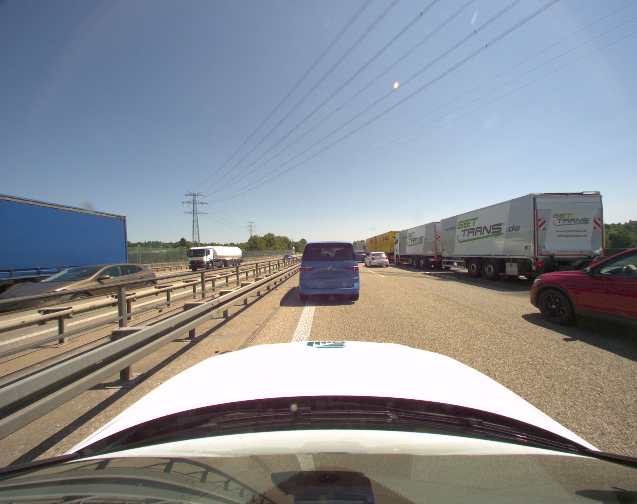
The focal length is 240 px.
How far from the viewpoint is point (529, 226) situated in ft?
29.9

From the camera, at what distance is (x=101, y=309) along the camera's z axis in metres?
5.07

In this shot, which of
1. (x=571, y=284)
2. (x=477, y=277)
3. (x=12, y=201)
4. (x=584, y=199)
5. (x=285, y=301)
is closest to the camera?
(x=571, y=284)

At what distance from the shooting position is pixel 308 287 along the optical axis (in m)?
7.09

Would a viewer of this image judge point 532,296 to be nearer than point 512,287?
Yes

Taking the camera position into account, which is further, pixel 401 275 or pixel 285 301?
pixel 401 275

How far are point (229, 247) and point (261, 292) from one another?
34.5 meters

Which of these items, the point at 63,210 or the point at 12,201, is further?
the point at 63,210

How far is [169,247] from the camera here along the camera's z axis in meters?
36.5

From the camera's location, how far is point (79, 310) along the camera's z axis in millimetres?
4212

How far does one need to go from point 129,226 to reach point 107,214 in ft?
4.69

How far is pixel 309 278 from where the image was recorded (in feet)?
23.2

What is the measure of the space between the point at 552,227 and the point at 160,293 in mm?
13937

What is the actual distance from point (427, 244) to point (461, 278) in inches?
255

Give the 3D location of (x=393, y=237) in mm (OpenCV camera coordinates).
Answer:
(8915, -1673, 30142)

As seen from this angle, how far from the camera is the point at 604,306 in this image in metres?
3.98

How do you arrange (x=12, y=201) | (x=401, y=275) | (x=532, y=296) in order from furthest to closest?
(x=401, y=275) → (x=12, y=201) → (x=532, y=296)

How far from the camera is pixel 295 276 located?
14.6m

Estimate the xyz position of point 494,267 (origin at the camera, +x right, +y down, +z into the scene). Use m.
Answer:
(8.28, 0.82, 11.53)

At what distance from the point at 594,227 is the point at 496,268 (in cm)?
354

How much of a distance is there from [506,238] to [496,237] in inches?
24.8

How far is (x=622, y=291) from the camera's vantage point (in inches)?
146

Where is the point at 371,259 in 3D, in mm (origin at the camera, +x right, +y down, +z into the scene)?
(4680, 803, 22937)
